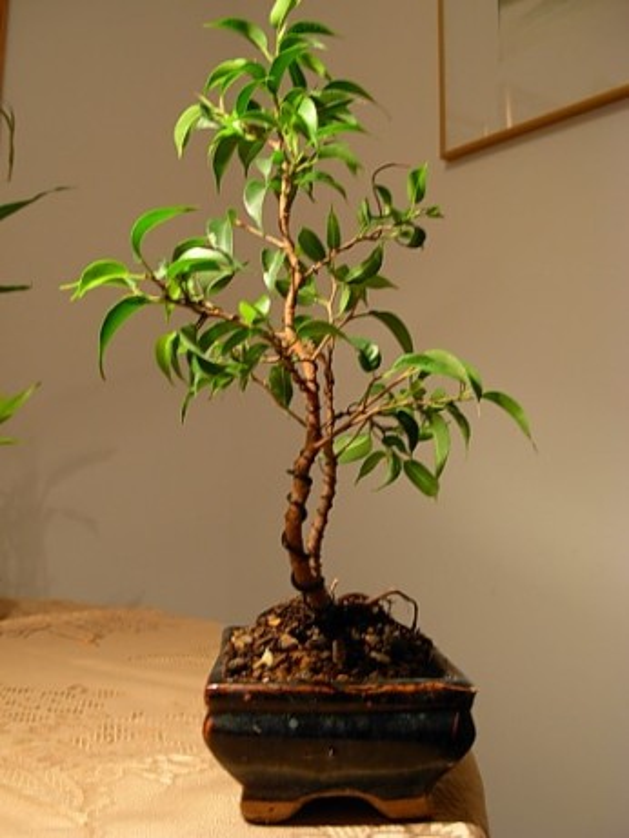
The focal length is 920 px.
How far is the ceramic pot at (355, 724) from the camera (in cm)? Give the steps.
Edges: (202, 727), (475, 727)
Physical size ≈ 15.7 cm
Apparent size = 475 − 202 = 273 px
Depth = focal length × physical size / apparent size = 920 × 15.7 / 273 = 52.9 cm
